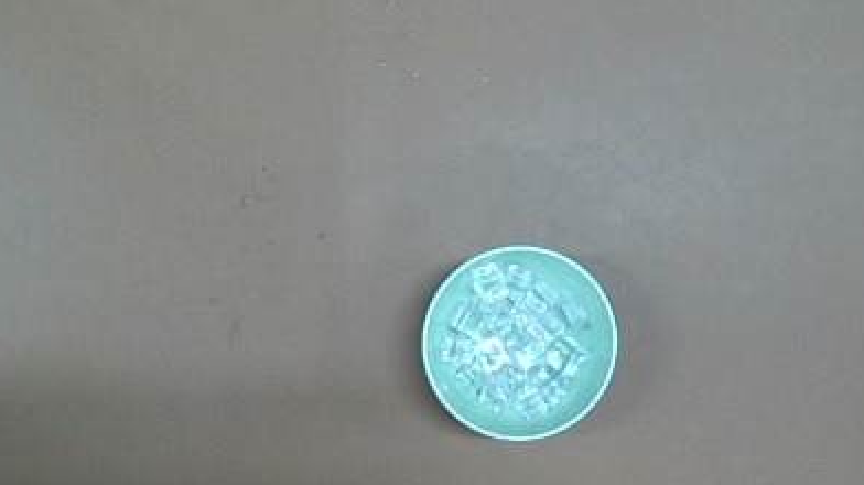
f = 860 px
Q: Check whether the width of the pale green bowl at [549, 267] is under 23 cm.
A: Yes.
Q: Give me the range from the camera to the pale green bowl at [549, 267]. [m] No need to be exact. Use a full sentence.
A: The pale green bowl at [549, 267] sits 0.60 m from the camera.
